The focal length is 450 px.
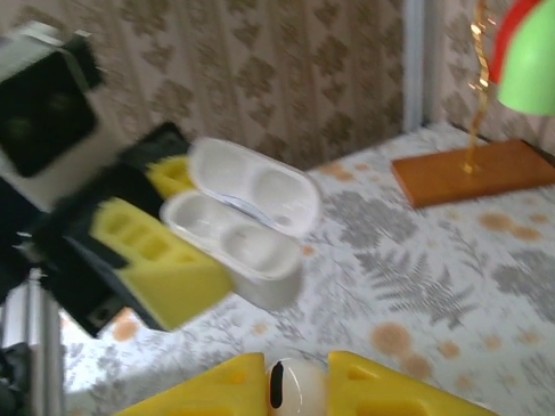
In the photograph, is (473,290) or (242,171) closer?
(242,171)

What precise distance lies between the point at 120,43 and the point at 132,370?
436 mm

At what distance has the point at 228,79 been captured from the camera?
2.343ft

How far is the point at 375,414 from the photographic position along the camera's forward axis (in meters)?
0.071

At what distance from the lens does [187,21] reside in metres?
0.649

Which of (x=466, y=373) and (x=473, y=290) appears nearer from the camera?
(x=466, y=373)

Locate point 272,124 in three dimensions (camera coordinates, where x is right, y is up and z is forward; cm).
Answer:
(-0.8, 14.6, 78.5)

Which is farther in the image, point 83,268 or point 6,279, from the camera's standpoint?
point 6,279

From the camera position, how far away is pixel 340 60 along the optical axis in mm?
781

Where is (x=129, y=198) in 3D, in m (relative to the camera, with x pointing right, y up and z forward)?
(-0.068, 0.004, 0.207)

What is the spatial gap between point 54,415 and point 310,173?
492 mm

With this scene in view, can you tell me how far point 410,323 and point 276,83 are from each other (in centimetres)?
46.0

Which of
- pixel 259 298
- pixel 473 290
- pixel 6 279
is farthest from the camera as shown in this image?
pixel 473 290

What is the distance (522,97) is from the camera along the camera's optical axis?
0.460 m

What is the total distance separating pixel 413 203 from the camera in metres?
0.625

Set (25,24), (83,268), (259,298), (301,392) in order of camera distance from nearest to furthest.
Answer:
(301,392) < (259,298) < (83,268) < (25,24)

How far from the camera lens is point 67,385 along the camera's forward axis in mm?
473

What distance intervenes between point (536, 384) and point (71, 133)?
42.0 centimetres

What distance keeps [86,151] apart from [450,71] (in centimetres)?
75.6

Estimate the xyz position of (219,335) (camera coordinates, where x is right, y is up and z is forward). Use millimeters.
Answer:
(-64, -142, 497)

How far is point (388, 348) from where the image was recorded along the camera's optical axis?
0.446 m

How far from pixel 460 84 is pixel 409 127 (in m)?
0.142

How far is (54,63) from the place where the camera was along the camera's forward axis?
0.549 ft
